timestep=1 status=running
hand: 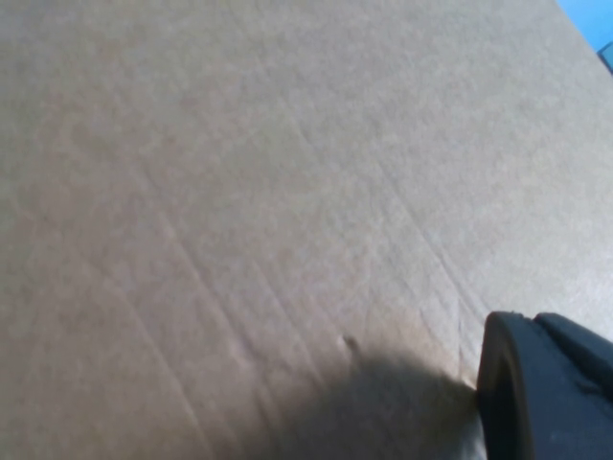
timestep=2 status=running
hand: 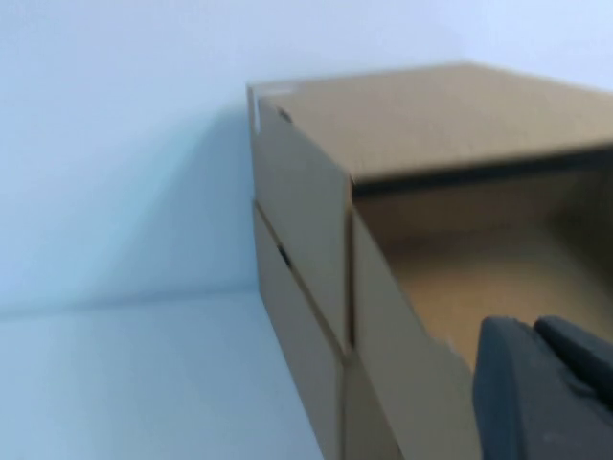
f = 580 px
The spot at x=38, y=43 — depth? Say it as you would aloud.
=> Fifty-nine centimetres.
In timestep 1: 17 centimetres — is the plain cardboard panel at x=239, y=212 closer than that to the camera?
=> Yes.
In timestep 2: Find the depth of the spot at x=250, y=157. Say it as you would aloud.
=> Sixty-seven centimetres.
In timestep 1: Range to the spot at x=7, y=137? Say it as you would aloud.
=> Eleven centimetres.
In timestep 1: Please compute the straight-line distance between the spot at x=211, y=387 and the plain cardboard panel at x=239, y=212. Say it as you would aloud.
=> Four centimetres.
